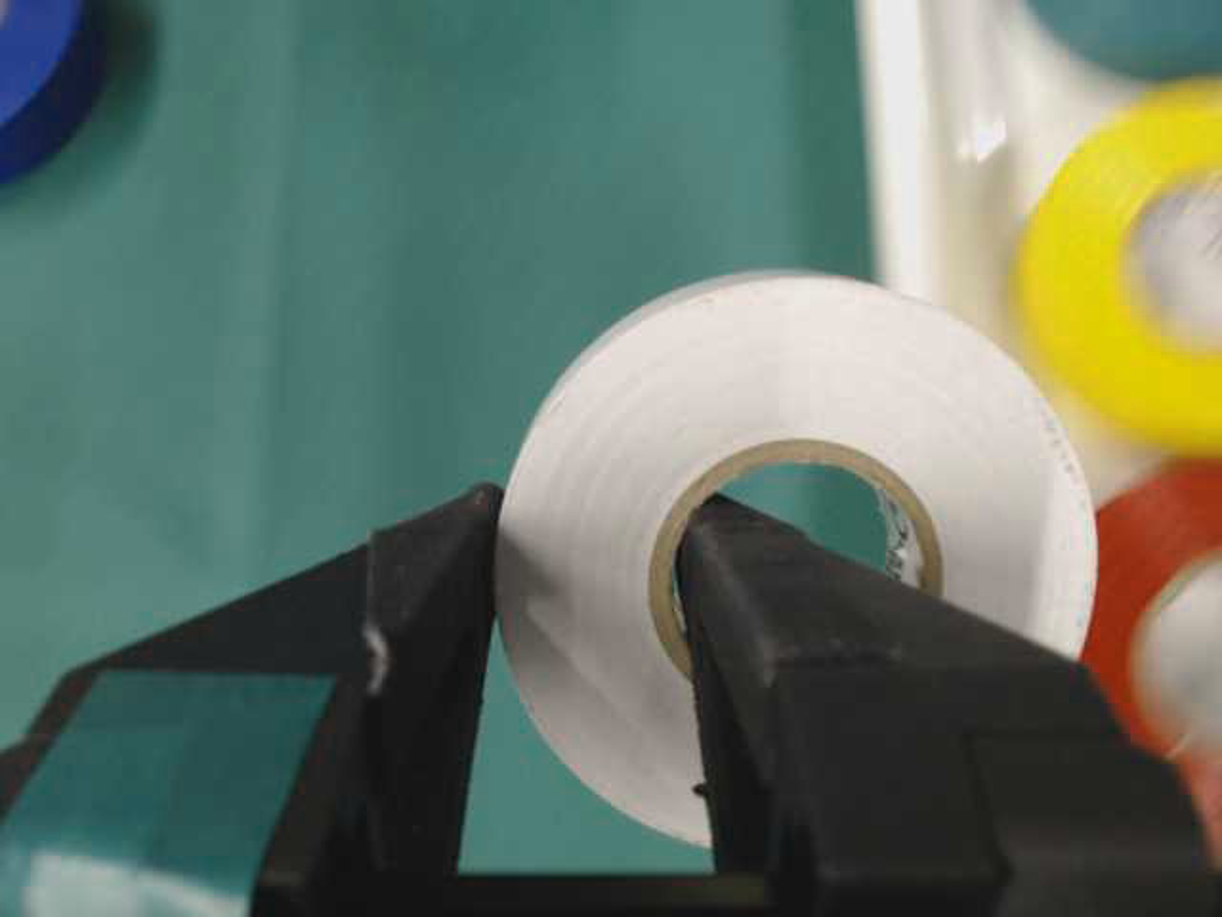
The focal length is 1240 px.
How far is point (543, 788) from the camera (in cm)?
25.7
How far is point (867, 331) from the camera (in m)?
0.125
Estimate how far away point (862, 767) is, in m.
0.080
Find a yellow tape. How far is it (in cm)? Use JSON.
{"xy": [1096, 333], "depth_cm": 25.6}
